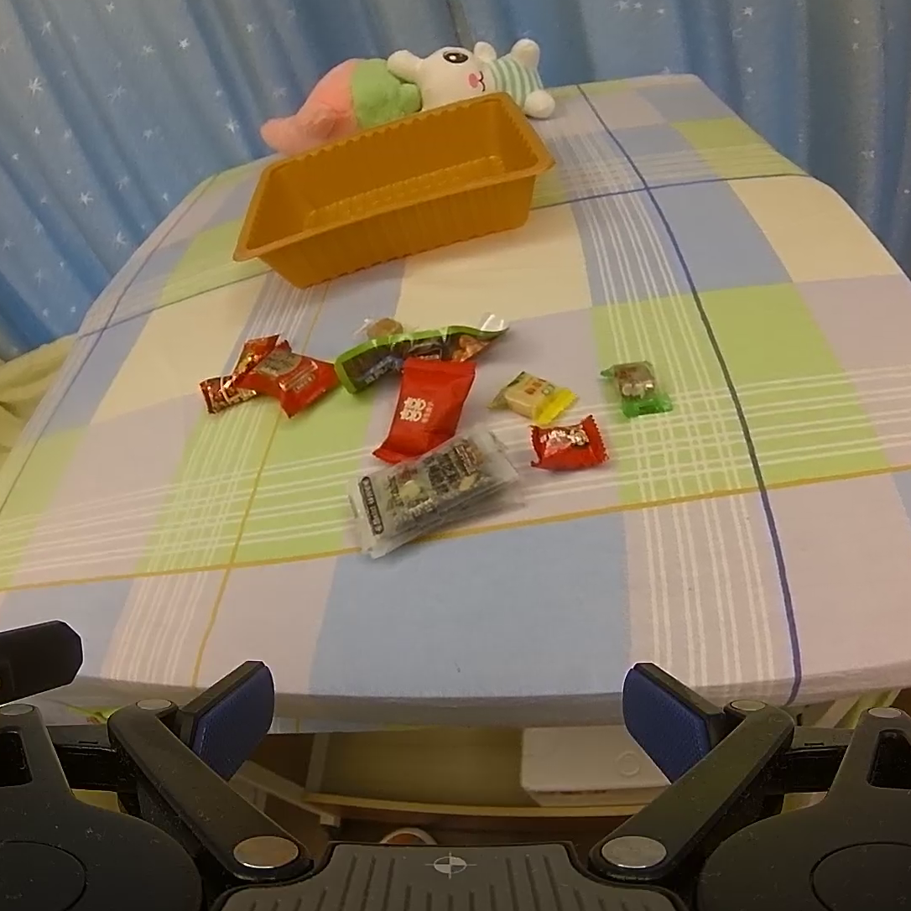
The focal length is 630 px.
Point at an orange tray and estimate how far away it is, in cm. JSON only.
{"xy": [439, 162], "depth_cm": 59.0}
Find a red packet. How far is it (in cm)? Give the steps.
Position in the image: (434, 388)
Endpoints: (397, 400), (458, 421)
Size in pixels = sqrt((458 - 397)^2 + (421 - 400)^2) = 65 px
True size: about 3.7 cm
Depth = focal length * true size / size in pixels = 630 * 3.7 / 65 = 35.9 cm
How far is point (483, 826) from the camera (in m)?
0.792
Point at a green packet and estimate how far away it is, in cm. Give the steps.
Position in the image: (373, 358)
Endpoints: (336, 373), (506, 324)
Size in pixels = sqrt((506 - 336)^2 + (373 - 324)^2) = 177 px
True size: about 11.1 cm
Depth = focal length * true size / size in pixels = 630 * 11.1 / 177 = 39.5 cm
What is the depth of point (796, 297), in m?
0.361
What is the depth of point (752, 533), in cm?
27.4
